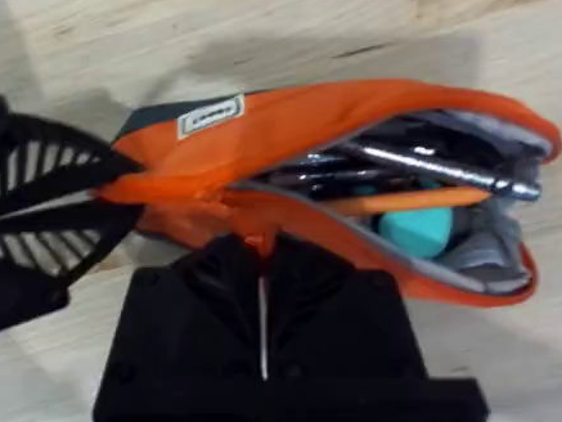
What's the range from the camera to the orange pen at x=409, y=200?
9.7 inches
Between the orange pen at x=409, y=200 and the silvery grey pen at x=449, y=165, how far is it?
1.0 inches
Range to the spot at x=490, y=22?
10.8 inches
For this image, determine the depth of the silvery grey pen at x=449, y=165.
9.4 inches
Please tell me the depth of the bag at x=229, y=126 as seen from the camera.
8.5 inches
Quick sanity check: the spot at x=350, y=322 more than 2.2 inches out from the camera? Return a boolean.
true
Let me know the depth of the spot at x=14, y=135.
7.0 inches
